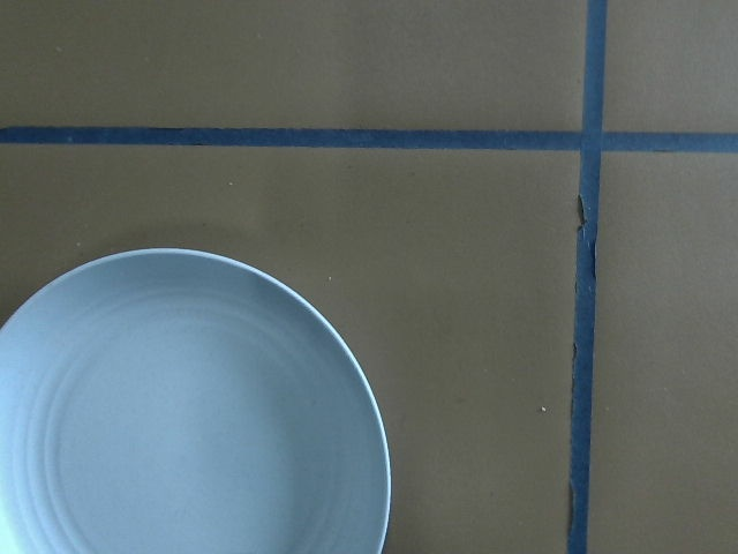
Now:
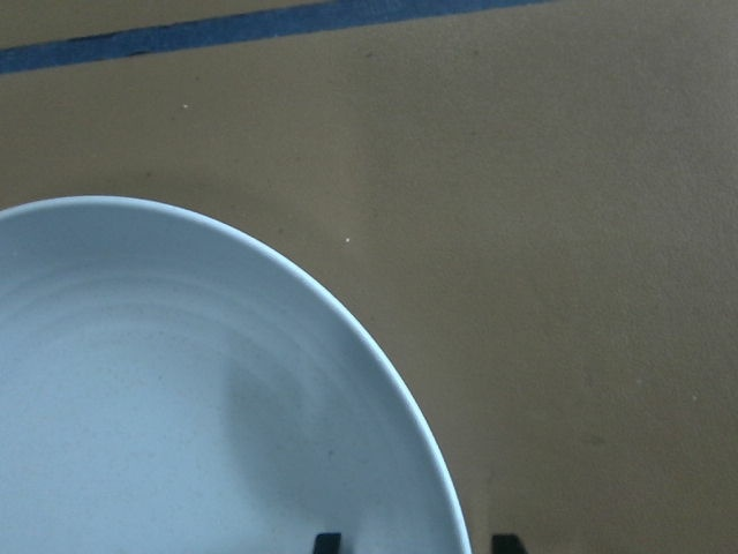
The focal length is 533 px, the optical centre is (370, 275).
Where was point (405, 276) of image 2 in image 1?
[362, 302]
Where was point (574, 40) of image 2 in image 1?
[468, 174]
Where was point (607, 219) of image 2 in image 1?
[477, 279]
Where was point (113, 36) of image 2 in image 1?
[182, 130]
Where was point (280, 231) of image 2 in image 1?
[288, 269]
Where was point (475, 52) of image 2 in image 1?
[412, 173]
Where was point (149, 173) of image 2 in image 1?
[204, 224]
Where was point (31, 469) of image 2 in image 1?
[122, 405]
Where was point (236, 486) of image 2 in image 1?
[255, 419]
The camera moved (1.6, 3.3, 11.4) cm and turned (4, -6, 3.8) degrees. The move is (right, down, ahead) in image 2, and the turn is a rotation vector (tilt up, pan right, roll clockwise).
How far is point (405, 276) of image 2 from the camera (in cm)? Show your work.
Match in image 1: (362, 302)
Lens distortion: small
Corrected for the turn = (362, 302) rotated by (-4, 6, -3.8) degrees = (421, 338)
Disparity in y = 338 − 276 = 62 px
Pixels from centre = 338 − 275 = 63 px
Depth = (focal length × move down − pixels from centre × move ahead) / disparity = (533 × 3.3 − 63 × 11.4) / 62 = (1758.9 − 718.2) / 62 = 1040.7 / 62 = 16.8 cm
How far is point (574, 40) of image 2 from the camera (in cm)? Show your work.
Match in image 1: (468, 174)
Lens distortion: small
Corrected for the turn = (468, 174) rotated by (-4, 6, -3.8) degrees = (520, 202)
Disparity in y = 202 − 40 = 162 px
Pixels from centre = 202 − 275 = -73 px
Depth = (focal length × move down − pixels from centre × move ahead) / disparity = (533 × 3.3 − (-73) × 11.4) / 162 = (1758.9 − (-832.2)) / 162 = 2591.1 / 162 = 16.0 cm
